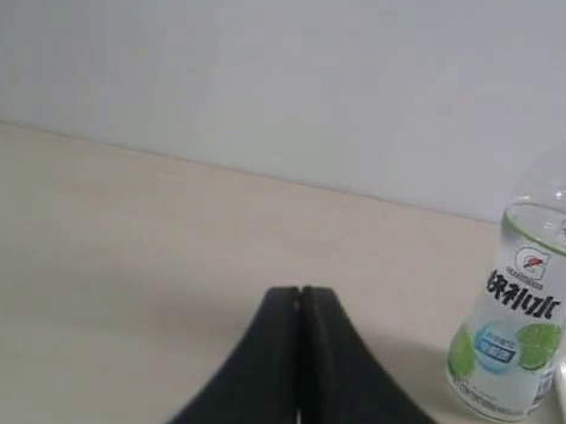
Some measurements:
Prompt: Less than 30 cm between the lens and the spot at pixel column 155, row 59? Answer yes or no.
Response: No.

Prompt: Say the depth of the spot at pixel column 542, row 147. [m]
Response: 0.652

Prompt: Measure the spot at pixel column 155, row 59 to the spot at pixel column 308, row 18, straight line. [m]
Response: 0.171

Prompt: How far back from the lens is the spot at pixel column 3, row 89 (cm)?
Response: 66.6

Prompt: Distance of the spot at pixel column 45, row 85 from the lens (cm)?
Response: 66.0

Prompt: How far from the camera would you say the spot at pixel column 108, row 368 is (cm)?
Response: 39.2

